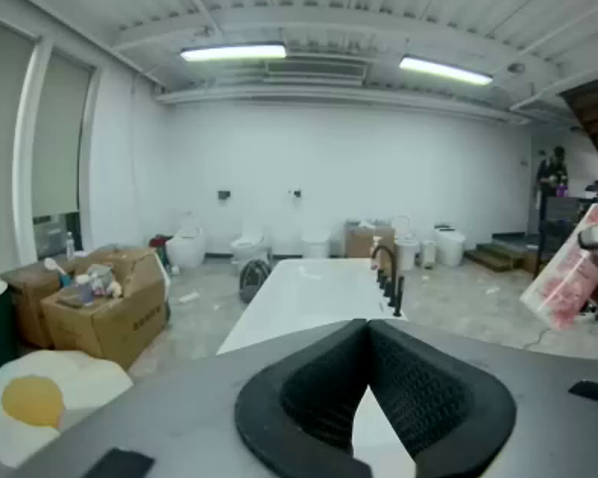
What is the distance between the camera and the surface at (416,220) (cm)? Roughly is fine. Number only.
344
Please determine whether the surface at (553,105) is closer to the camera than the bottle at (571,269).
No.
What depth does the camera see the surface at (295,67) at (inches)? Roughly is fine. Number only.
98
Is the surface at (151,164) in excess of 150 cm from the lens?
Yes.
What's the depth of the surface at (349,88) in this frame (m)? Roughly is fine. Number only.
2.69
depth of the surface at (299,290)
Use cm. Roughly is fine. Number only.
144
